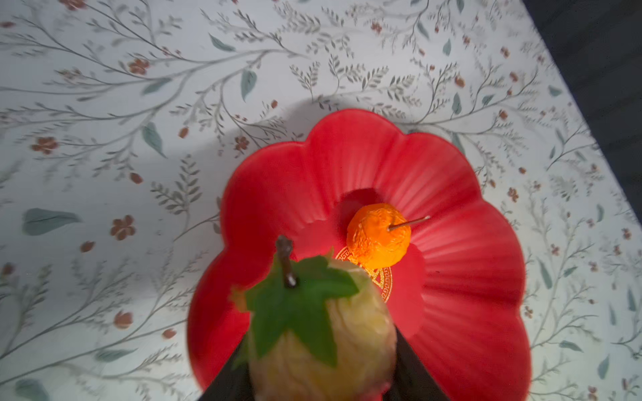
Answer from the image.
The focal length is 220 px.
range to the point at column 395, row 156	8 inches
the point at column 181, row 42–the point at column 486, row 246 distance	13 inches
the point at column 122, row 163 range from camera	7 inches
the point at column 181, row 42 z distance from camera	8 inches
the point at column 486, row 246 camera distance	8 inches
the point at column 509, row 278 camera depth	7 inches
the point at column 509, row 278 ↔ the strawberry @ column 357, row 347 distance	8 inches
